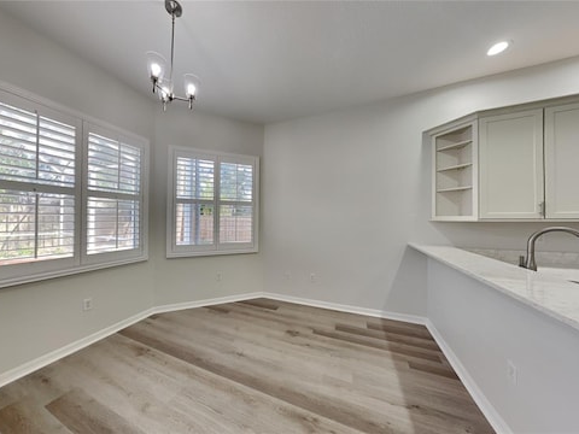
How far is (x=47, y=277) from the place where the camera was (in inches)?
75.2

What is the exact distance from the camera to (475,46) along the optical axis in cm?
225

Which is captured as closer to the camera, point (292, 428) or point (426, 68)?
point (292, 428)

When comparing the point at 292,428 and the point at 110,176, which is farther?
the point at 110,176

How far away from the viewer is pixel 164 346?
2.27 m

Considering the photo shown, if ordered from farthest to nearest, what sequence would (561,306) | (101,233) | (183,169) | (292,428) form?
(183,169) > (101,233) > (292,428) > (561,306)

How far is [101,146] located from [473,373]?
3.75 metres

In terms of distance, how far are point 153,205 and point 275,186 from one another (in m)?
1.74

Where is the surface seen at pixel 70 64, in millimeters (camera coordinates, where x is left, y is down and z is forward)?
(2020, -1400, 2108)

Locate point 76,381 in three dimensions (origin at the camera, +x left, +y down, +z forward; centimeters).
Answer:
(161, 124, 173)

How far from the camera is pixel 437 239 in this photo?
2.98 m

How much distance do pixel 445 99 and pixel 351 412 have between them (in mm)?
3198

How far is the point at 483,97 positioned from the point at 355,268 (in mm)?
2350

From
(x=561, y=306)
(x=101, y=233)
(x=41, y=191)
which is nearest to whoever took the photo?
(x=561, y=306)

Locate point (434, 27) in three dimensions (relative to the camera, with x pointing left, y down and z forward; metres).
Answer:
(-1.11, -1.48, 2.00)

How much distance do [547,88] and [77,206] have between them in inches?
179

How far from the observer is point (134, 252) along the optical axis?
109 inches

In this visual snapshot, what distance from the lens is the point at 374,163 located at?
3.27m

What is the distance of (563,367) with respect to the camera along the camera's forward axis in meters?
1.15

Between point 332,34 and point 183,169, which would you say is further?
point 183,169

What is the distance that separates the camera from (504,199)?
2.44m

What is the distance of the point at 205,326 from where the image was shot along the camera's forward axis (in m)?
2.74

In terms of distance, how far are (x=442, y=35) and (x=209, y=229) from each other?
3.21 m
